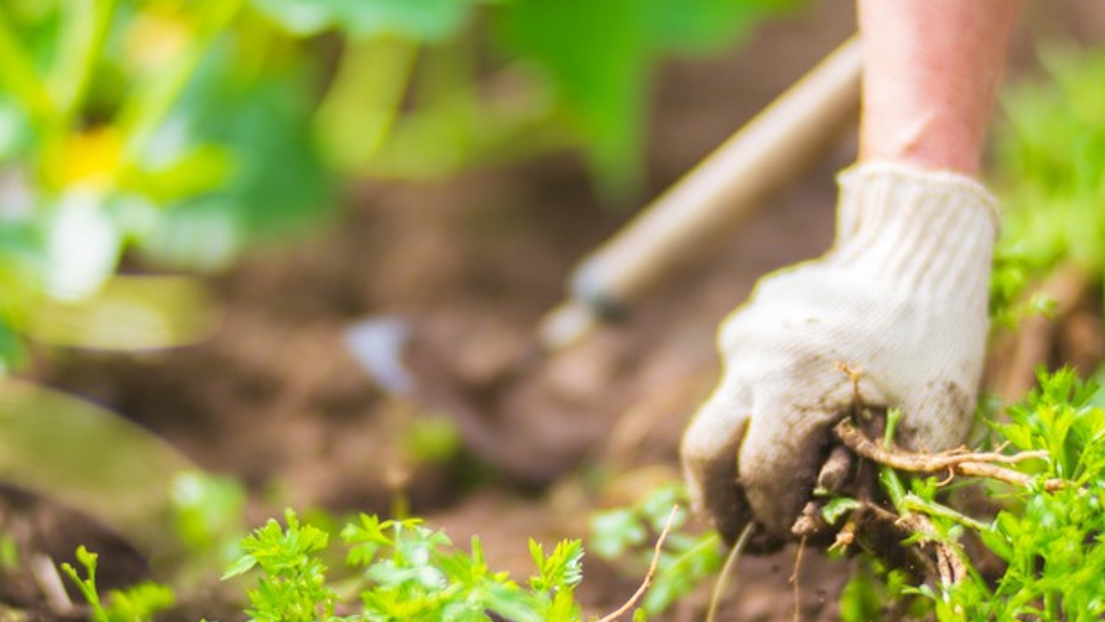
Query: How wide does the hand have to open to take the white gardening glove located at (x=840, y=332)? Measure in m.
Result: about 0.107 m
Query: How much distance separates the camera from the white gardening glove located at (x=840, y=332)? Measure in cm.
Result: about 78.8 cm
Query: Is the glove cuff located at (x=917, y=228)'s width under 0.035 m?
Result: no
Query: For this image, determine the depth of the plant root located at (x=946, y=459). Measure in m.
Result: about 0.737 m
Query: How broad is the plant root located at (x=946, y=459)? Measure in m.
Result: about 0.008 m
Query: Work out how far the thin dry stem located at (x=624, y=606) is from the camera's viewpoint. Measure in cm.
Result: about 76.3 cm
